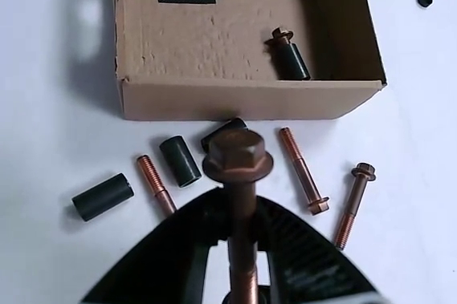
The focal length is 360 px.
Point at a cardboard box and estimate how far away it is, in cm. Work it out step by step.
Pixel: (242, 98)
Edge pixels: (116, 34), (375, 34)
Apparent size = 375 - 116 = 259 px
Actual size ~ 19.3 cm
Distance from the camera = focal length * actual size / apparent size = 360 * 19.3 / 259 = 26.8 cm
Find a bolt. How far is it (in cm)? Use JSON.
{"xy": [237, 156], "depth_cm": 11.2}
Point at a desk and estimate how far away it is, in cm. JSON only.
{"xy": [450, 150], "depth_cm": 35.4}
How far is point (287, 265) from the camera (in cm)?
9.3
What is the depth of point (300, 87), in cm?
24.4
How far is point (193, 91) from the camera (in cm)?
23.0
